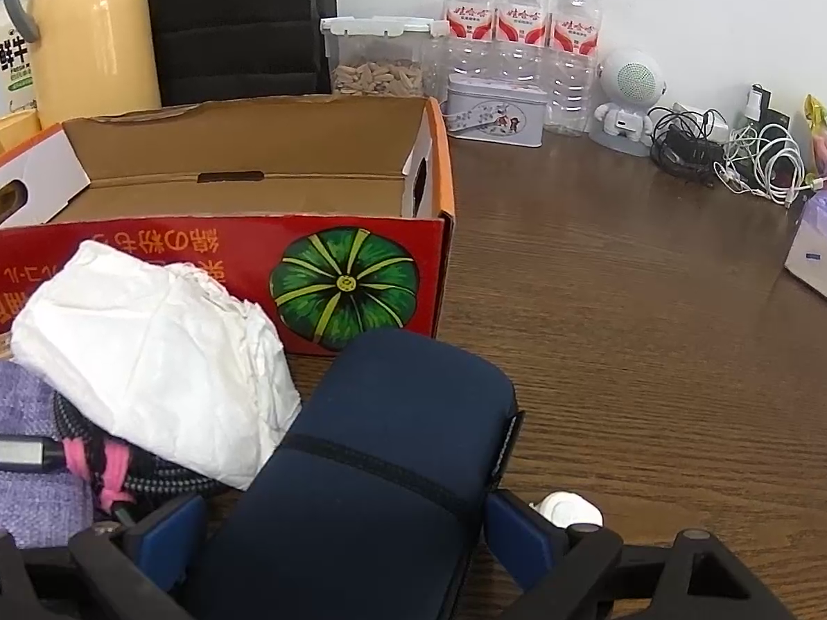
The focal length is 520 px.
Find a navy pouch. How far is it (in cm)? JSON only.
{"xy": [351, 539], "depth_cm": 13.1}
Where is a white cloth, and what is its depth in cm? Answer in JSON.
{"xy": [158, 355], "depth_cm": 16.5}
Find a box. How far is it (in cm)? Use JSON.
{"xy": [247, 192], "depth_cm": 37.6}
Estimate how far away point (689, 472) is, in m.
0.177
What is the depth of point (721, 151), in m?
0.461
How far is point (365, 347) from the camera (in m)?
0.187
